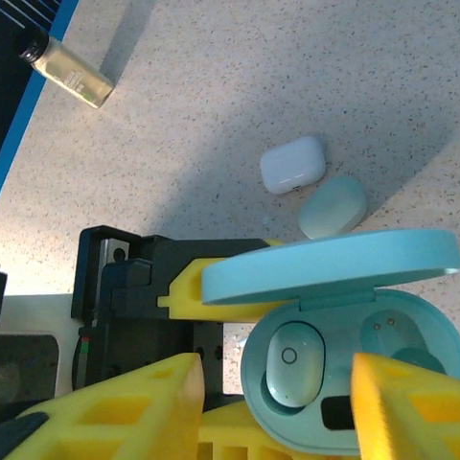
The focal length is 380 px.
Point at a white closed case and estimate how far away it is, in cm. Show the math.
Pixel: (291, 164)
Edges: (261, 176), (324, 154)
Span in pixels = √((324 - 261)² + (176 - 154)²) = 67 px
Real span ≈ 5.9 cm
Distance from the camera = focal length × real span / span in pixels = 380 × 5.9 / 67 = 33.5 cm
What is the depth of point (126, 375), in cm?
7.8
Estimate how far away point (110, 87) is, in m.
0.501
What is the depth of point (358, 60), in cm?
35.4
